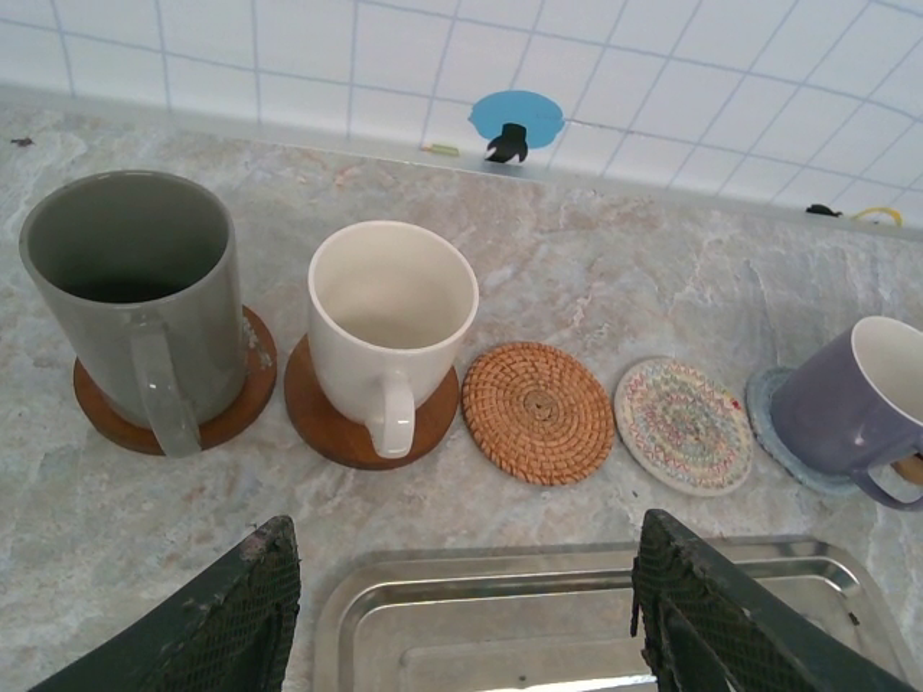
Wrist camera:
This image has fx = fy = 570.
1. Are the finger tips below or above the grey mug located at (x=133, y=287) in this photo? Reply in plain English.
In the photo, the finger tips are below the grey mug located at (x=133, y=287).
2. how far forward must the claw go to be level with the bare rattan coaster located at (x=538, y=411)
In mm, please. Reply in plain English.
For the fingertips to be even with the bare rattan coaster located at (x=538, y=411), the arm must advance 247 millimeters.
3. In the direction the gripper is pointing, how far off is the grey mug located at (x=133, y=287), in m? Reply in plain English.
The axial distance from the jaws to the grey mug located at (x=133, y=287) is 0.206 meters.
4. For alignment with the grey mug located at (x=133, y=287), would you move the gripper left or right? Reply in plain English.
With respect to the fingers, the grey mug located at (x=133, y=287) is located on the left.
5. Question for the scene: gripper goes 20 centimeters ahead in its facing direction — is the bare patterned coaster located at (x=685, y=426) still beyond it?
Yep
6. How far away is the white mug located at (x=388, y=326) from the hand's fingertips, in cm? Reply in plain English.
The distance from the fingertips to the white mug located at (x=388, y=326) is 24.8 centimeters.
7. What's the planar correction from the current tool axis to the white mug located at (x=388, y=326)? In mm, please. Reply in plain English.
The in-plane displacement from the gripper axis to the white mug located at (x=388, y=326) amounts to 44 millimeters left and 69 millimeters down.
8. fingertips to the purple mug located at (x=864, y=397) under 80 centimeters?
Yep
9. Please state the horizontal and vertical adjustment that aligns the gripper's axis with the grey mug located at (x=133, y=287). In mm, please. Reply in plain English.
To center the grey mug located at (x=133, y=287) on the tool axis, the gripper moves 174 millimeters left and 34 millimeters down.
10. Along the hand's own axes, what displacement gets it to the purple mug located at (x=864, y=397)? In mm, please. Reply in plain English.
Using the gripper's own axes, the move from the fingertips to the purple mug located at (x=864, y=397) is 248 millimeters right, 113 millimeters down and 225 millimeters forward.
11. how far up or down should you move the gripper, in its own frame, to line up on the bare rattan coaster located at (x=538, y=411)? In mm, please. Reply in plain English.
The up/down offset of the bare rattan coaster located at (x=538, y=411) from the tool axis, in gripper coordinates, is 139 millimeters down.
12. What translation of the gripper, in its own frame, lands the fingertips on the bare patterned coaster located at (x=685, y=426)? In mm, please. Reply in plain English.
The fingertips will meet the bare patterned coaster located at (x=685, y=426) after a gripper-frame move of 158 millimeters right, 159 millimeters down and 260 millimeters forward.
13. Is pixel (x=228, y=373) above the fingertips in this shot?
Yep.
